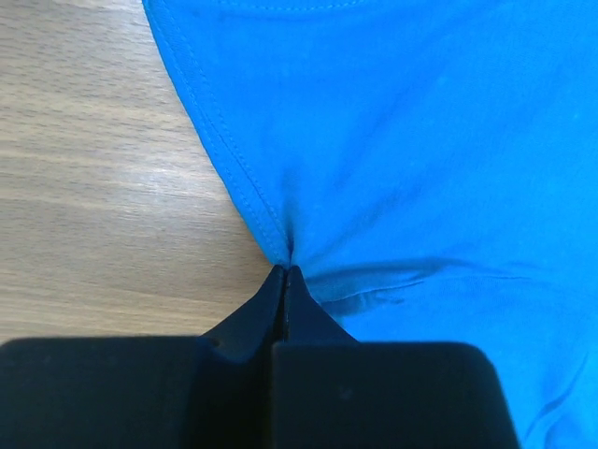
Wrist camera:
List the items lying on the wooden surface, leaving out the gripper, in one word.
Cloth

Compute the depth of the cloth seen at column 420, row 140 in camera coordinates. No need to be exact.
13 cm.

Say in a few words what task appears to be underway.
Folding or moving fabric

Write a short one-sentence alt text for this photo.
A black gripper pinches the edge of a bright blue cloth on a wood-grain surface.

